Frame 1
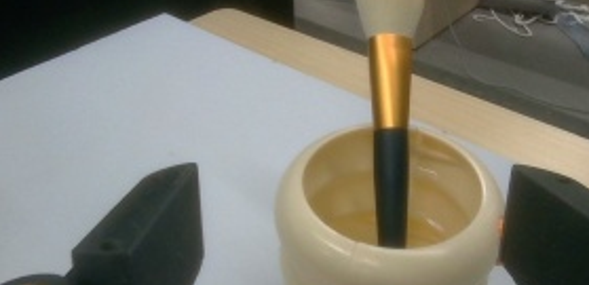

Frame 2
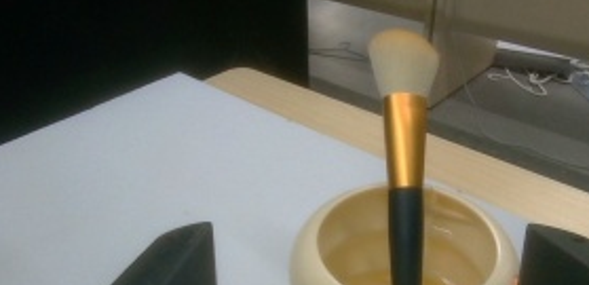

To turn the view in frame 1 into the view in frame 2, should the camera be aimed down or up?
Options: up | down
up
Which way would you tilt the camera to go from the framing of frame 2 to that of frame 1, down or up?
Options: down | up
down
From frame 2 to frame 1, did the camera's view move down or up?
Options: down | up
down
